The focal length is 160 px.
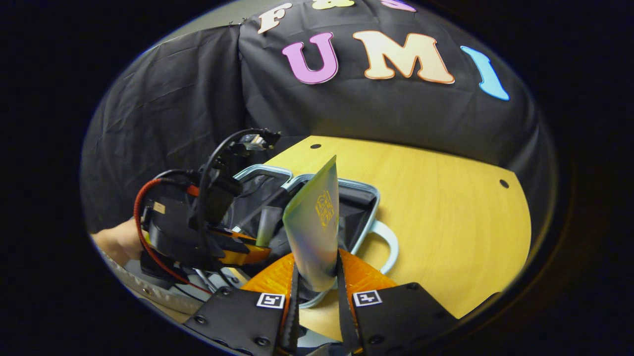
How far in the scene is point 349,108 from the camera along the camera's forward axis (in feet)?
2.063

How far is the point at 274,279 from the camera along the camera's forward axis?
90 millimetres

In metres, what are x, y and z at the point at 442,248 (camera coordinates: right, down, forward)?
(0.273, 0.166, 0.237)

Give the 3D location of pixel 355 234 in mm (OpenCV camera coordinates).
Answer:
(81, 127, 316)

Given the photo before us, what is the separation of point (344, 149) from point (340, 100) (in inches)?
10.14

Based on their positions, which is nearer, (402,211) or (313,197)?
(313,197)

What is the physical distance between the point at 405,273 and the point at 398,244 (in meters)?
0.079

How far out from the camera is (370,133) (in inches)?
26.53

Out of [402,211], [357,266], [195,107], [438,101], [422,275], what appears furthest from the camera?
[195,107]

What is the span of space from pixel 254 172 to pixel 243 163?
1.562ft

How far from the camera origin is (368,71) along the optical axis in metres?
0.466

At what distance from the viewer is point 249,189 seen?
0.480 meters

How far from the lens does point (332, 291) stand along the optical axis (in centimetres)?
22.5

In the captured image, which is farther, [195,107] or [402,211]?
[195,107]

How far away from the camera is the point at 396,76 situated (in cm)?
42.9

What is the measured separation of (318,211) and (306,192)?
0.053 feet

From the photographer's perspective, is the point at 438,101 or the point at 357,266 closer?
the point at 357,266

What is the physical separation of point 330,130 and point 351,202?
522 millimetres

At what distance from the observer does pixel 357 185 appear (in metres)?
0.355

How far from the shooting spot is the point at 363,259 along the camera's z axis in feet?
0.914

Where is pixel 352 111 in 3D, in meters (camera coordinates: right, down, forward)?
(0.156, -0.358, 0.636)

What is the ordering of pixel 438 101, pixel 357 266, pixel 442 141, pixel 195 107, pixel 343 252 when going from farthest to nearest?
pixel 195 107 > pixel 442 141 > pixel 438 101 > pixel 343 252 > pixel 357 266

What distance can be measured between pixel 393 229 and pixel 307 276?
29.3cm
